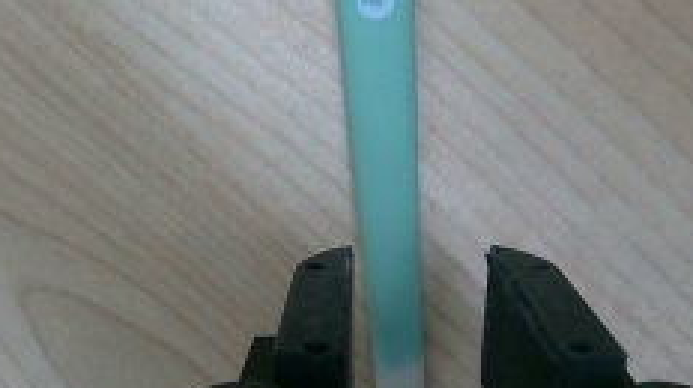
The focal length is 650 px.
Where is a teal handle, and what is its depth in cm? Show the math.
Position in the image: (395, 243)
Opposite edges: (350, 136), (416, 133)
Apparent span = sqrt((416 - 350)**2 + (136 - 133)**2) = 66 px
Physical span ~ 1.3 cm
Depth = focal length * physical span / apparent span = 650 * 1.3 / 66 = 12.8 cm
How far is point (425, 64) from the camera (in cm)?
12.9
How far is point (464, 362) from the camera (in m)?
0.132
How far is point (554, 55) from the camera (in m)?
0.129
